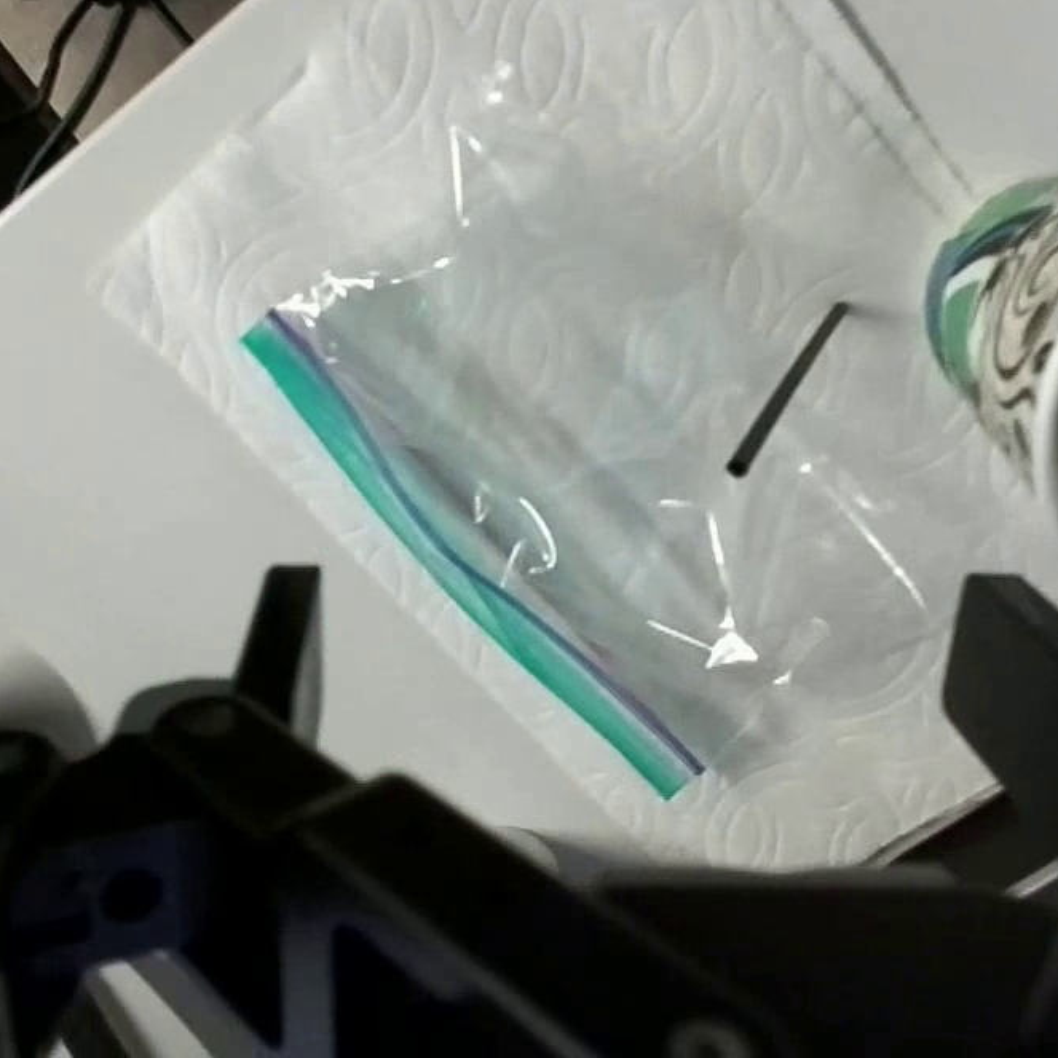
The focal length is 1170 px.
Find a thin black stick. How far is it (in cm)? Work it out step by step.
Position in the image: (833, 318)
Endpoints: (732, 474), (841, 301)
Size in pixels = √((841 − 732)² + (474 − 301)²) = 204 px
True size ≈ 5.3 cm
Distance = focal length × true size / size in pixels = 1170 × 5.3 / 204 = 30.4 cm
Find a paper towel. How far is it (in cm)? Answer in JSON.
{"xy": [650, 15], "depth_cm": 28.1}
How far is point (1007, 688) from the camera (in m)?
0.14
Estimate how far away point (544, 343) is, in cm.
31.3
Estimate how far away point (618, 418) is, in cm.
31.8
